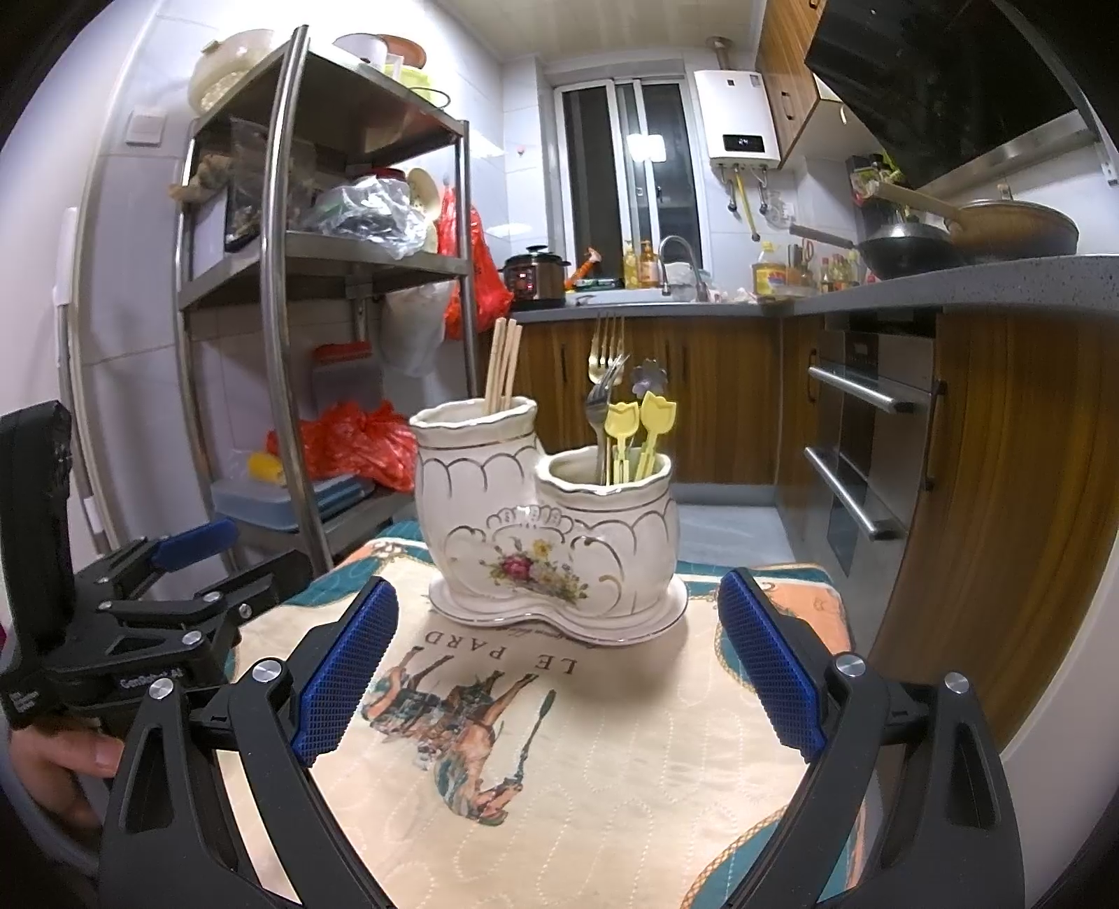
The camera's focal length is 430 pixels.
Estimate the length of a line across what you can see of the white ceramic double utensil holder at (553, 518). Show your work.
Physical span ≈ 15.8 cm
Edges: (421, 527), (676, 505)
Span in the image = √((676 − 421)² + (527 − 505)²) = 256 px
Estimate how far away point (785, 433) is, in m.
1.40
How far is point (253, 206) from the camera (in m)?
0.47
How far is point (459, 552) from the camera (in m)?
0.25
